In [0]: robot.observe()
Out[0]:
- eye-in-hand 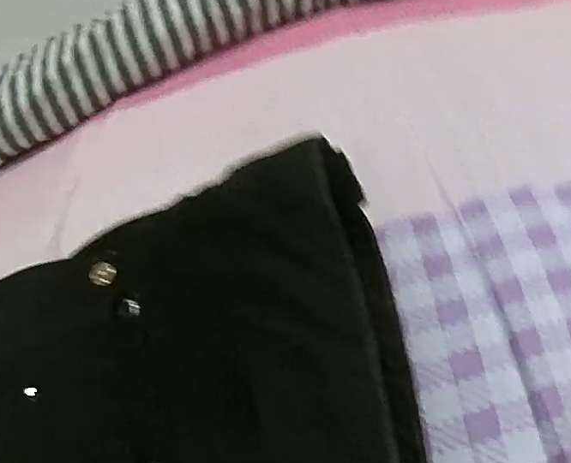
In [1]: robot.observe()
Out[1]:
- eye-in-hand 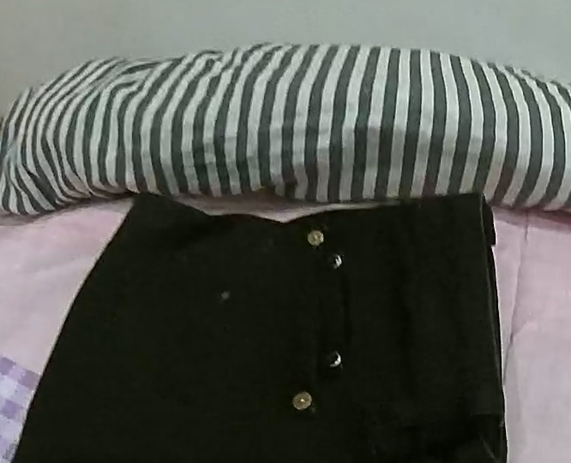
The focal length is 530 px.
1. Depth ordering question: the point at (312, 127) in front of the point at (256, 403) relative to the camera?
no
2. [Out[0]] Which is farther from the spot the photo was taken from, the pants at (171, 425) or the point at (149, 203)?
the point at (149, 203)
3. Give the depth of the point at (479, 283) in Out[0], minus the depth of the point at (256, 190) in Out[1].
-0.239 m
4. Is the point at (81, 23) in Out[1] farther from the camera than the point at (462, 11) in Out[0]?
yes
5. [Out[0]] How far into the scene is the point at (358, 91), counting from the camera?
about 0.350 m
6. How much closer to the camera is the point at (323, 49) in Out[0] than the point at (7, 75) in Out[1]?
0.267 m
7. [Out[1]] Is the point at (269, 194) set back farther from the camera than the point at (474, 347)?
yes
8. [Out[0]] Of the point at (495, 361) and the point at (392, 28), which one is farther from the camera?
the point at (392, 28)
